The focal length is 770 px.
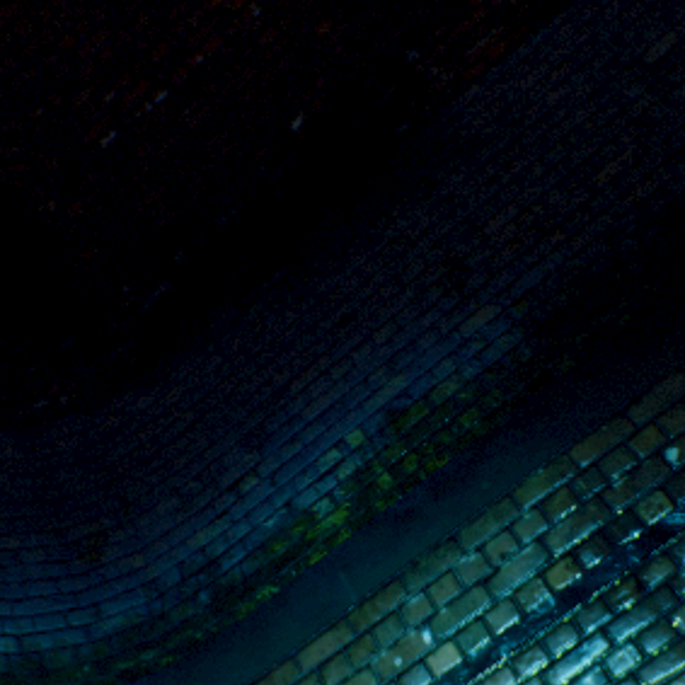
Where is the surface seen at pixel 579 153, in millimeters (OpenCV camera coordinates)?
(1087, -833, 3601)

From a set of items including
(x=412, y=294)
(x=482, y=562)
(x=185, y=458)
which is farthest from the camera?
(x=185, y=458)

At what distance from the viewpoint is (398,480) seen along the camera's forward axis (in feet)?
10.8

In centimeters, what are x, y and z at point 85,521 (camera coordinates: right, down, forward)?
(-125, 91, 391)

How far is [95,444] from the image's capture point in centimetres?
424

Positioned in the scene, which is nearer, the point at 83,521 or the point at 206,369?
the point at 83,521

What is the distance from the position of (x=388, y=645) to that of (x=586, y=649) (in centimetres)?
81

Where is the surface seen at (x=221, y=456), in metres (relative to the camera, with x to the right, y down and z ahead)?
(-0.58, 0.58, 3.86)

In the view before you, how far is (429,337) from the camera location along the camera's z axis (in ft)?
11.7

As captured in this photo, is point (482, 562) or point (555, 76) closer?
point (482, 562)

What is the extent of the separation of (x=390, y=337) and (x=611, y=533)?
1.41 m

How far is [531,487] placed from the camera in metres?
2.96

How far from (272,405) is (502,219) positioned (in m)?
1.40

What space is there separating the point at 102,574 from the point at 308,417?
4.02 ft

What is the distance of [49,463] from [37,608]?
880mm

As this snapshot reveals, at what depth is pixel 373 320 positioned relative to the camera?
3.76 metres

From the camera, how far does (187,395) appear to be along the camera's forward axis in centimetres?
415

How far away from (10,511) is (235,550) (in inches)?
44.7

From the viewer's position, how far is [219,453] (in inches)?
152

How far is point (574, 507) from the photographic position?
9.27 ft

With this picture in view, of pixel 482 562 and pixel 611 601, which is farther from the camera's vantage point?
pixel 482 562

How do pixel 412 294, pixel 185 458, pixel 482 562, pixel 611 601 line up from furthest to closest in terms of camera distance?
1. pixel 185 458
2. pixel 412 294
3. pixel 482 562
4. pixel 611 601

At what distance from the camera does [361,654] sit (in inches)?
117
